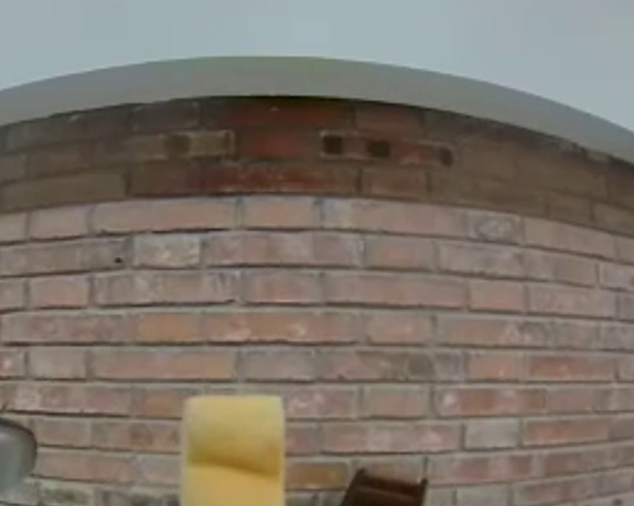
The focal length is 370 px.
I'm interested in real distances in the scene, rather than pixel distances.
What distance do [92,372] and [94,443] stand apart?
11.8 cm

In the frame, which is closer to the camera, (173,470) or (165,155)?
(173,470)

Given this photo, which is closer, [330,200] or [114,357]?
[114,357]

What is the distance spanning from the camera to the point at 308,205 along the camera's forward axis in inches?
23.20

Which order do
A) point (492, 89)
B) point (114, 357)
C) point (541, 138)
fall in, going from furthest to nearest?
point (541, 138) > point (492, 89) > point (114, 357)

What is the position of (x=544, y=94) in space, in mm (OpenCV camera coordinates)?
(336, -247, 543)

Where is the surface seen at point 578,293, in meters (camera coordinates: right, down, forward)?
(0.485, 0.048, 0.650)

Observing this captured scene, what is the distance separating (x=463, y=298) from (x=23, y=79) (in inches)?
28.31

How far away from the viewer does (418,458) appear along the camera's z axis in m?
0.539

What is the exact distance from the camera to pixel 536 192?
66.8 cm

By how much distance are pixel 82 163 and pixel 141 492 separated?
54.9 cm

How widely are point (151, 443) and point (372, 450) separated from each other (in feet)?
1.156

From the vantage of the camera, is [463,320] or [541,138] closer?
[463,320]

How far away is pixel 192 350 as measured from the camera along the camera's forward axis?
1.693ft

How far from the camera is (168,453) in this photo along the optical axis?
18.72 inches

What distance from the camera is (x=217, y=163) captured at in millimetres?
580

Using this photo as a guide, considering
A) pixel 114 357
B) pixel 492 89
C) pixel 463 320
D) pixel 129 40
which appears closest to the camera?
pixel 129 40

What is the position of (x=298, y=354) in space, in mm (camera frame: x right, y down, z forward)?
(-25, 149, 540)

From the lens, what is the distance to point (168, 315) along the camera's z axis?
1.707ft

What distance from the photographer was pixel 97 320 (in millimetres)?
500

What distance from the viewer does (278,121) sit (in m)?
0.608

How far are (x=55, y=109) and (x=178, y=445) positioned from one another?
0.561 m

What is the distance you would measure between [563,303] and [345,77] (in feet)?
1.711
